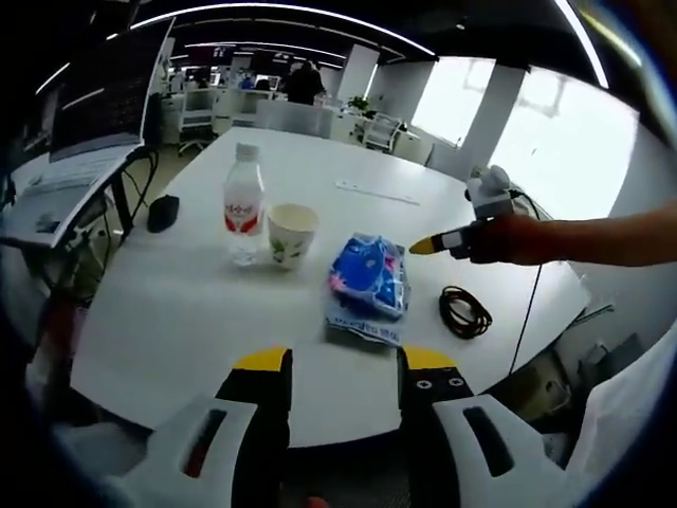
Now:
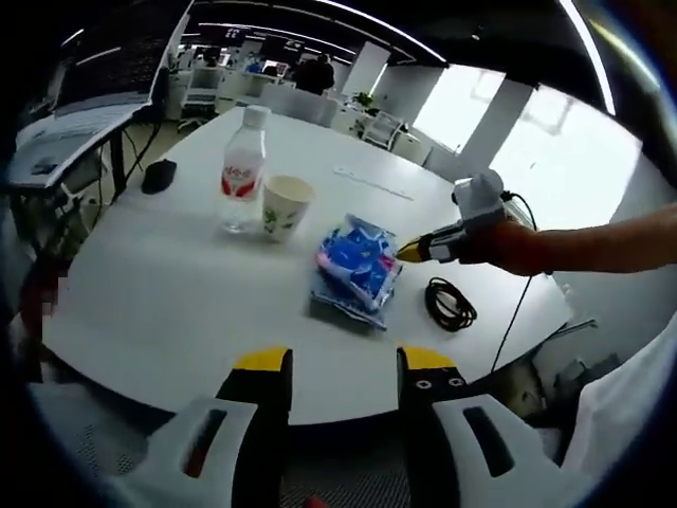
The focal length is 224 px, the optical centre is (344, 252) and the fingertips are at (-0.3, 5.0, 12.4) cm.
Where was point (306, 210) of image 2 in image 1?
[312, 237]
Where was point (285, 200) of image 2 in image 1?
[290, 232]
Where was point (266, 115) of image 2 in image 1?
[258, 149]
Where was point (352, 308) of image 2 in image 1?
[367, 330]
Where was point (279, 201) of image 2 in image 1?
[285, 233]
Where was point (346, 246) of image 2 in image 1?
[356, 263]
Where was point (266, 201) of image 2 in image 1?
[271, 233]
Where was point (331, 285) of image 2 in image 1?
[344, 308]
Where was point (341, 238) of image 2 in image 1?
[350, 256]
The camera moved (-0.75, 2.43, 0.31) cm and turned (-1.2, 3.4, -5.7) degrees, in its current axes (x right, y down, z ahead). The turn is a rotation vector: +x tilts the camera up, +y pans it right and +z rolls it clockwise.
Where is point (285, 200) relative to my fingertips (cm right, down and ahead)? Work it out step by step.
Same point in image 1: (290, 232)
Lens distortion: small
Without the rotation = (290, 232) rotated by (1.2, -3.4, 5.7) degrees = (278, 221)
Shift in y = 221 - 200 = 21 px
Pixels from centre = 221 - 252 = -31 px
Depth = (focal length · move down - pixels from centre · move ahead) / shift = (224 · 2.43 - (-31) · 0.31) / 21 = (544.32 - (-9.61)) / 21 = 553.93 / 21 = 26.4 cm
Right of the camera ≈ -7.4 cm
Down from the camera ≈ -6.4 cm
Offset = (right, down, depth) - fingertips = (-7.4, -6.4, 26.4) - (-0.3, 5.0, 12.4) = (-7.1, -11.4, 14.0) cm
Between the fingers? no
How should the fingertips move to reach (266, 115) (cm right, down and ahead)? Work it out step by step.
Same point in image 1: (258, 149)
Lens distortion: too large to triangulate
Estimated depth ≈ 20.3 cm
Right of the camera ≈ -8.7 cm
Down from the camera ≈ -15.1 cm
Offset = (right, down, depth) - fingertips = (-8.7, -15.1, 20.3) - (-0.3, 5.0, 12.4) = (-8.4, -20.1, 7.9) cm
Between the fingers? no
